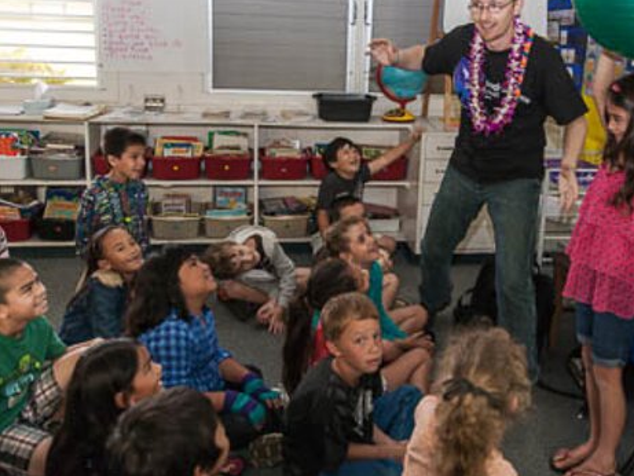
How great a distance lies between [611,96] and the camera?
2036mm

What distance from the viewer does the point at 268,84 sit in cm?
452

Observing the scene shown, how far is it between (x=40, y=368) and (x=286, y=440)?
78 centimetres

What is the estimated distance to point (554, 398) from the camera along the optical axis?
2.83 meters

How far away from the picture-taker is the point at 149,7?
418 cm

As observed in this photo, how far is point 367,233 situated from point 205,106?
6.44 ft

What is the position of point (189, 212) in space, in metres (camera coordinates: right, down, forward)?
(-0.75, -0.15, 4.41)

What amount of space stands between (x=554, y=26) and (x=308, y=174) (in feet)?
5.30

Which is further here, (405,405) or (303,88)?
(303,88)

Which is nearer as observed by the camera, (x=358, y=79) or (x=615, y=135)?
(x=615, y=135)

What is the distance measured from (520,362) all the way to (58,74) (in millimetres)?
3563

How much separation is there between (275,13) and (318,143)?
2.67ft

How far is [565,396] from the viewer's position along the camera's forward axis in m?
2.83

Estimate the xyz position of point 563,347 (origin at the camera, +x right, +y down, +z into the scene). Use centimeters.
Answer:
(107, 48, 328)

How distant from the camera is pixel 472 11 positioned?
2.52 meters

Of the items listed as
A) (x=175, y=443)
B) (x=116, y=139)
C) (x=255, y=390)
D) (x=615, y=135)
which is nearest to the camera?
(x=175, y=443)

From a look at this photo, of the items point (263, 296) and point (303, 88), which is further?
point (303, 88)

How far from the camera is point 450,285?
3.22 m

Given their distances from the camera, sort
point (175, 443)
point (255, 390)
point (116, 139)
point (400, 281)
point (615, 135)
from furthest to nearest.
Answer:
point (400, 281), point (116, 139), point (255, 390), point (615, 135), point (175, 443)

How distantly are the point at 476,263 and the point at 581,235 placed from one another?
214 centimetres

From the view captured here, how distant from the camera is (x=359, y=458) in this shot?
2.08 meters

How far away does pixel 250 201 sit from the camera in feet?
14.9

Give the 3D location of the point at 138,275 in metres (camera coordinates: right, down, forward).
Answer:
(-0.55, 0.11, 2.31)
